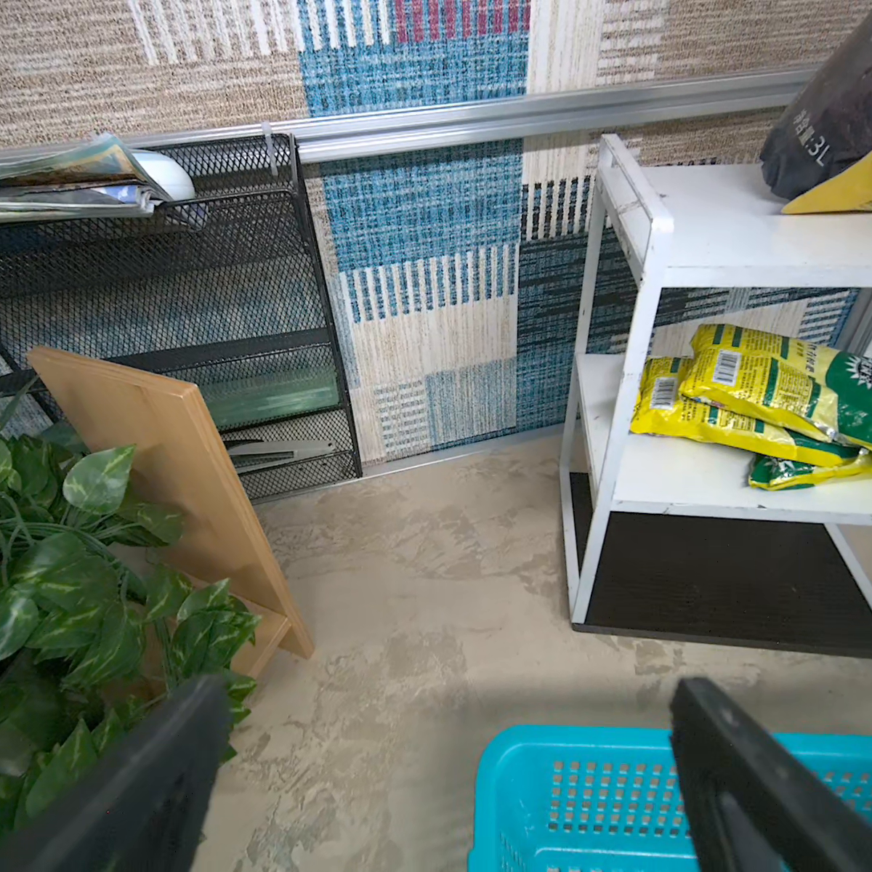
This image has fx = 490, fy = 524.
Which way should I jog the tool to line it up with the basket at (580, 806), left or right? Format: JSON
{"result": "right"}
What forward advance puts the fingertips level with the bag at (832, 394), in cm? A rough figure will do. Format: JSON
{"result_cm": 26}
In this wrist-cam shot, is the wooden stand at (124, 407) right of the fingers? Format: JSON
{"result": false}
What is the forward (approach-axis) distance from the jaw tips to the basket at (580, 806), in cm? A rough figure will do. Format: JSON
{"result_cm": 13}
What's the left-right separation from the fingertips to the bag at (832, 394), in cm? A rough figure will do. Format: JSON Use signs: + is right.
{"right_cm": 27}
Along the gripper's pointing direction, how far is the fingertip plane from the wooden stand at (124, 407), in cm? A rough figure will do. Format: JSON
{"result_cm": 23}
